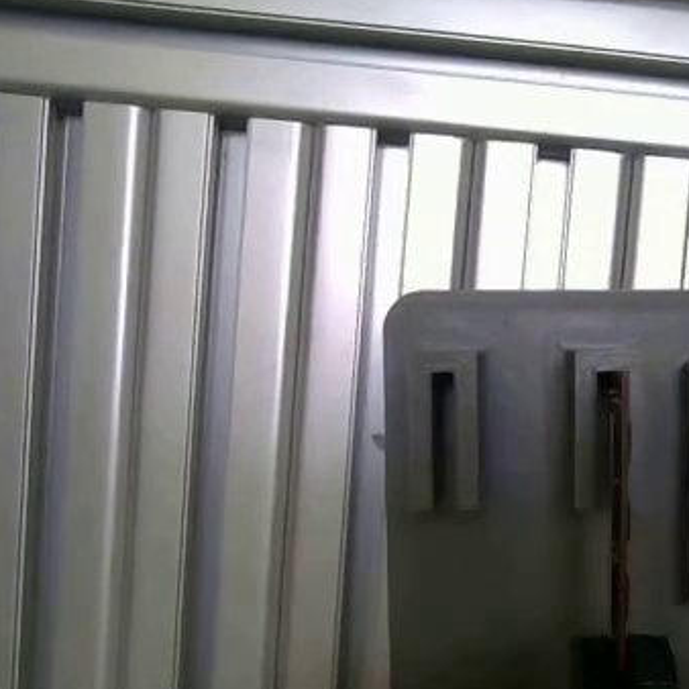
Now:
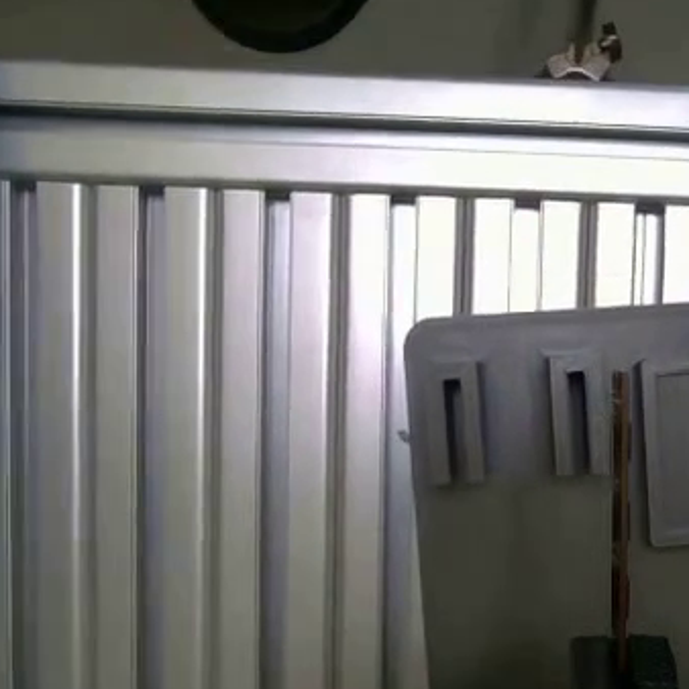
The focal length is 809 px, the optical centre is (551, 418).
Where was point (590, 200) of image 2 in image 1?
[634, 152]
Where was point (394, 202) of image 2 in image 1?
[382, 139]
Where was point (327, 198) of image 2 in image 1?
[295, 128]
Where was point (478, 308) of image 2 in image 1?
[483, 281]
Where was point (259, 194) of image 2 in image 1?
[208, 118]
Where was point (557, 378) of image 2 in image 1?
[583, 378]
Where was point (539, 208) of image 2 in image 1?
[568, 159]
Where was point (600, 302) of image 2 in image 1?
[640, 283]
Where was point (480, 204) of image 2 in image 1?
[493, 149]
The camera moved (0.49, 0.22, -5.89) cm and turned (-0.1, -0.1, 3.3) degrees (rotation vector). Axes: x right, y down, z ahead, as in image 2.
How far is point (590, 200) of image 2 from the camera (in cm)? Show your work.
Match in image 1: (634, 152)
Lens distortion: small
Without the rotation = (634, 152) rotated by (0.1, 0.1, -3.3) degrees = (620, 146)
Disparity in y = 146 - 200 = -54 px
Pixels from centre = 146 - 418 = -272 px
Depth = (focal length * move down - pixels from centre * move ahead) / disparity = (809 * 0.22 - (-272) * (-5.89)) / (-54) = (177.98 - 1602.08) / (-54) = -1424.1 / (-54) = 26.4 cm
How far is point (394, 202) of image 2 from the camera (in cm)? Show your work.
Match in image 1: (382, 139)
Lens distortion: small
Without the rotation = (382, 139) rotated by (0.1, 0.1, -3.3) degrees = (368, 148)
Disparity in y = 148 - 202 = -54 px
Pixels from centre = 148 - 418 = -270 px
Depth = (focal length * move down - pixels from centre * move ahead) / disparity = (809 * 0.22 - (-270) * (-5.89)) / (-54) = (177.98 - 1590.3) / (-54) = -1412.32 / (-54) = 26.2 cm
